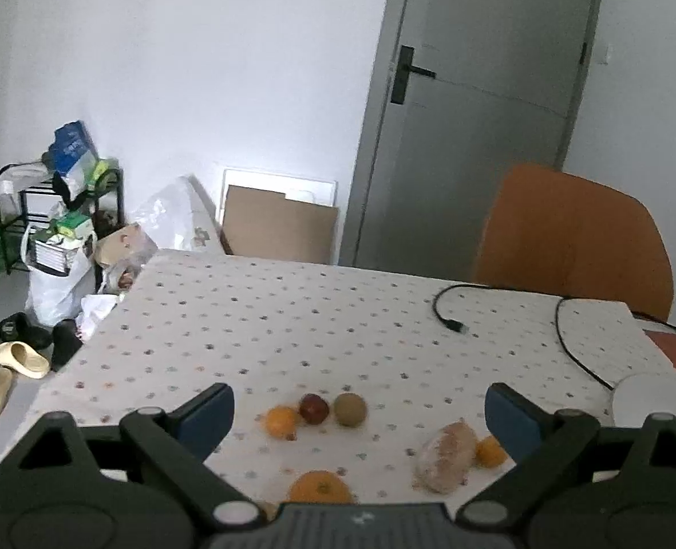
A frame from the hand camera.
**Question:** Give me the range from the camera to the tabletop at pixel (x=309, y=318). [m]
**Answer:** 0.453 m

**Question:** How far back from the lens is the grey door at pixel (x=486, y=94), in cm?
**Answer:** 156.6 cm

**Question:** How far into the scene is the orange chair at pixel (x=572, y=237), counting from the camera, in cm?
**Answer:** 77.0 cm

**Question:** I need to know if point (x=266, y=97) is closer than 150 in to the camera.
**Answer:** Yes

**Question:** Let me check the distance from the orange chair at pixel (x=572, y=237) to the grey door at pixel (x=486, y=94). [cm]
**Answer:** 104.5 cm

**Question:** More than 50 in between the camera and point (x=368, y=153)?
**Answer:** Yes

